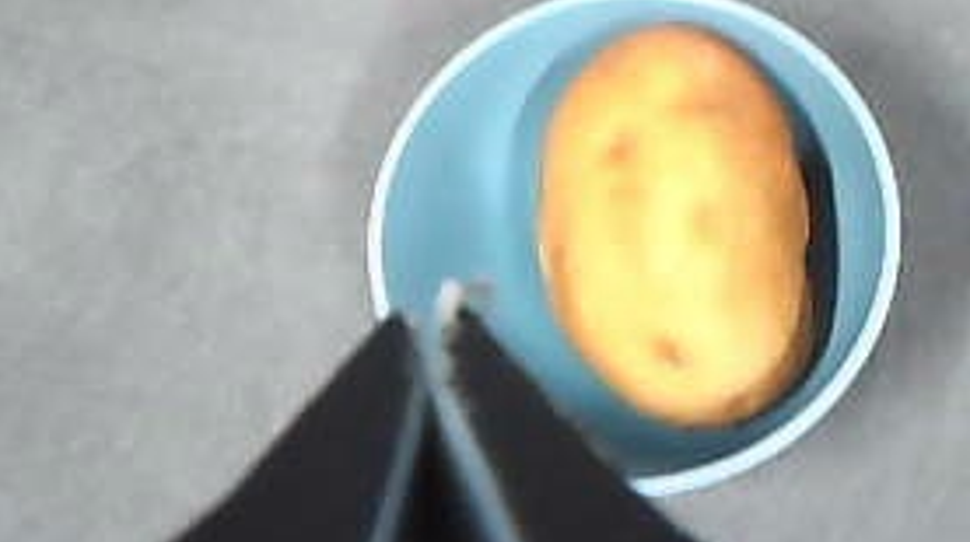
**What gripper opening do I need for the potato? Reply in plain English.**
The estimated width of the potato is 2.4 inches.

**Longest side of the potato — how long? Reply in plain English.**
Tip to tip, the potato measures about 3.6 inches.

